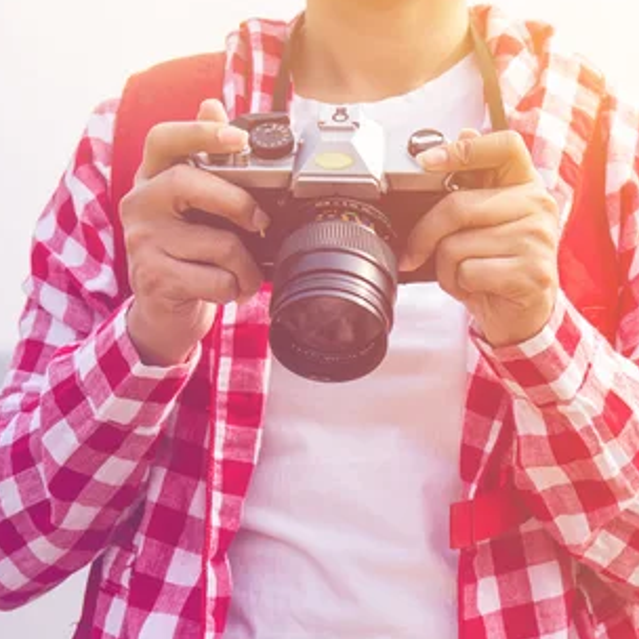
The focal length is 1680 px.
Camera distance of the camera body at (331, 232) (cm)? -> around 84.9 centimetres
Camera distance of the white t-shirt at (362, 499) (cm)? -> around 94.8 centimetres
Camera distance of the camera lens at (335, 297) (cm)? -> around 81.7 centimetres
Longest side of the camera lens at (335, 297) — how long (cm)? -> around 8.5 centimetres
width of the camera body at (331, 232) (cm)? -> around 14.1 centimetres
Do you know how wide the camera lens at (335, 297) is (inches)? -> around 2.3 inches
